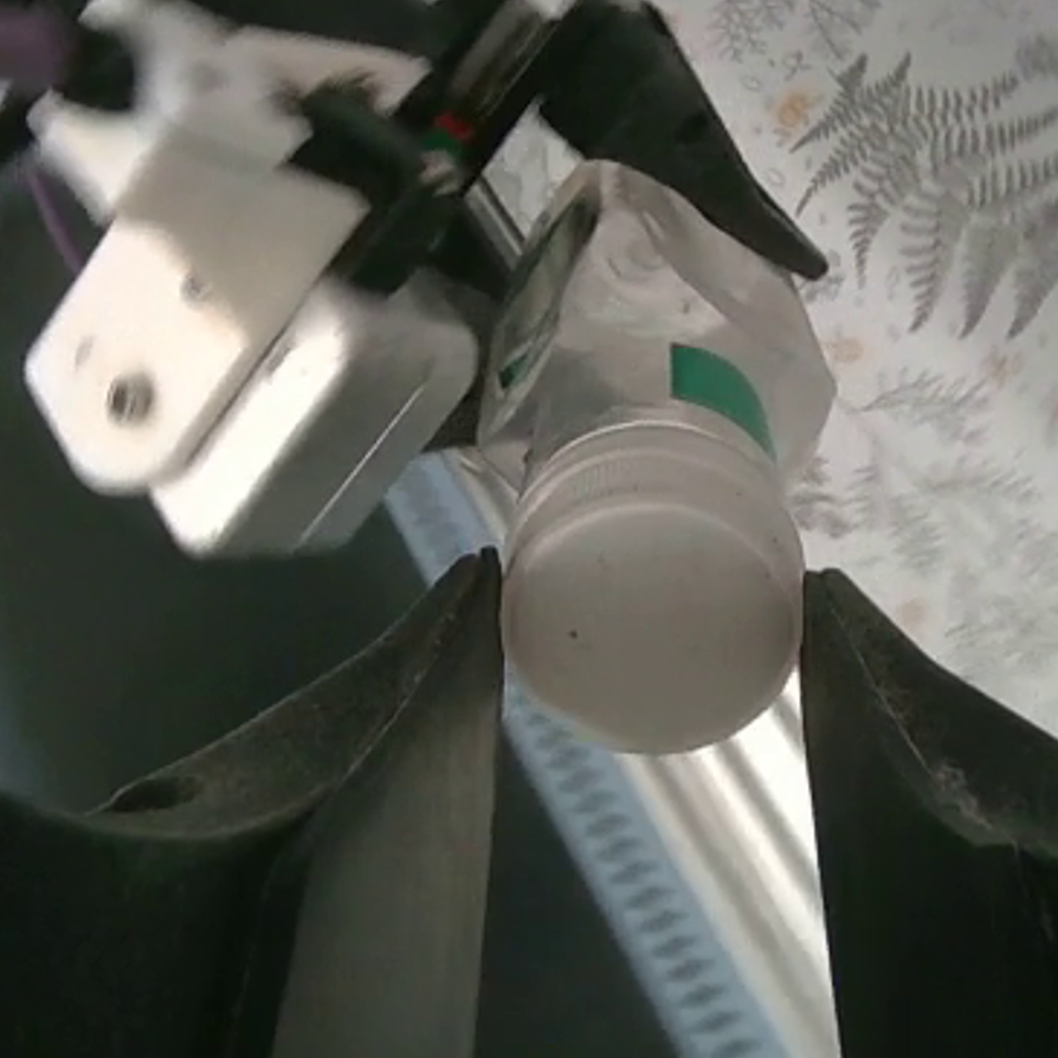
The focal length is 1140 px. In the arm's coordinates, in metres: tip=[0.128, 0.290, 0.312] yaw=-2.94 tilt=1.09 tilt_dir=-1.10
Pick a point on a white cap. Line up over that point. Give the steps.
White cap: at (650, 615)
Going straight down, the gripper lands at: (659, 582)
Error right in the picture ~ 0.003 m
Error up in the picture ~ -0.005 m
Picture right, in the arm's axes = (cos(yaw), sin(yaw)) = (cos(-2.94), sin(-2.94)) = (-0.980, -0.200)
Picture up, in the arm's axes = (-sin(yaw), cos(yaw)) = (0.200, -0.980)
Move = error right * picture right + error up * picture up = 0.003 * (-0.980, -0.200) + (-0.005) * (0.200, -0.980) = (-0.004, 0.004) m
Target = tip + move = (0.128, 0.290) + (-0.004, 0.004) = (0.124, 0.294) m
Distance to move = sqrt((-0.004)**2 + 0.004**2) = 0.006 m
Lined up already (within 0.02 m)? 0.006 < 0.02, so yes
